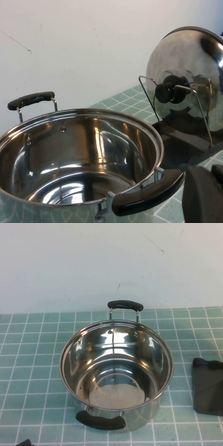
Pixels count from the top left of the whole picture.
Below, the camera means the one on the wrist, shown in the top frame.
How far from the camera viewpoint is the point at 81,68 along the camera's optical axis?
2.464ft

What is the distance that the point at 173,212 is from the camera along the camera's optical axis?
448 millimetres

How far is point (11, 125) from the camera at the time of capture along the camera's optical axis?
2.117 feet

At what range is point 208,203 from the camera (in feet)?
0.27

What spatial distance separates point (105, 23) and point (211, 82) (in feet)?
1.21

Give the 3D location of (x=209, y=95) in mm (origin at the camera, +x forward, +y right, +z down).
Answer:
(517, 176, -28)

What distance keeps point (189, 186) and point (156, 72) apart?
19.79 inches

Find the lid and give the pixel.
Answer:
(209, 79)

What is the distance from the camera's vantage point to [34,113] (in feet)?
2.22

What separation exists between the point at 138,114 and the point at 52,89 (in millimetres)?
246

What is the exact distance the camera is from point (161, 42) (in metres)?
0.59

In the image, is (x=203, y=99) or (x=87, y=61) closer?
(x=203, y=99)

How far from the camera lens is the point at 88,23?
71.9 cm

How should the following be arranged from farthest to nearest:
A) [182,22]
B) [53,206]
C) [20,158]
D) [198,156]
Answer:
[182,22] > [198,156] > [20,158] > [53,206]

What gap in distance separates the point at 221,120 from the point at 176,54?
0.486ft

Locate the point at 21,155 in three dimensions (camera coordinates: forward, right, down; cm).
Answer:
(43.0, -14.0, 6.9)

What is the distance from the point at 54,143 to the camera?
47.3cm

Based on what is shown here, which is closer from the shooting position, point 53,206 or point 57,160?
point 53,206
